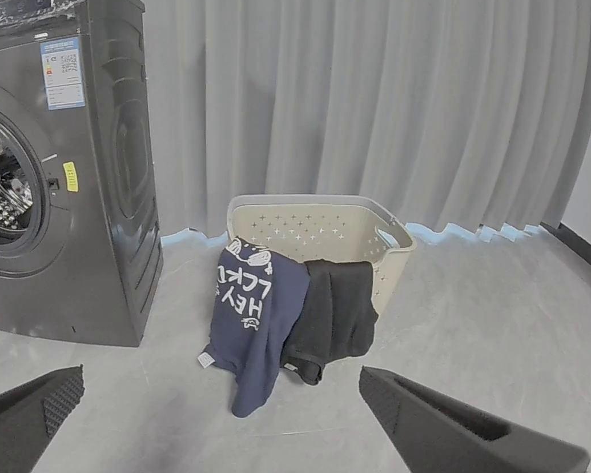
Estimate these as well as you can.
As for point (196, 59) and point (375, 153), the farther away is point (375, 153).
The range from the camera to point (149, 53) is 0.747 m.
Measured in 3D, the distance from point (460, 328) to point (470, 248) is 0.588 m.
